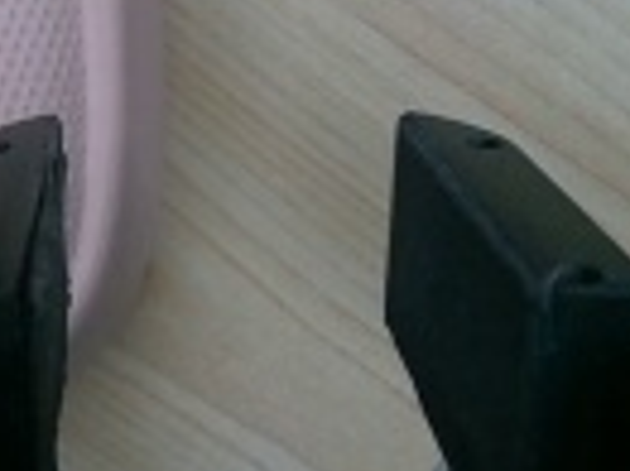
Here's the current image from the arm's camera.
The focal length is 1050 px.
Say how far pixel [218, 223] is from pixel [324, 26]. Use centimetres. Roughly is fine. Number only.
4
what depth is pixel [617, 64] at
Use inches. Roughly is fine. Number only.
7
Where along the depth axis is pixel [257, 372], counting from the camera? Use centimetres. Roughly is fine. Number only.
18
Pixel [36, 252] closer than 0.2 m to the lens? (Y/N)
Y
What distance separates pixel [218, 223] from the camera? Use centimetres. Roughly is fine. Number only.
17
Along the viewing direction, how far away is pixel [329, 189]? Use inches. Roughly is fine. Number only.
7
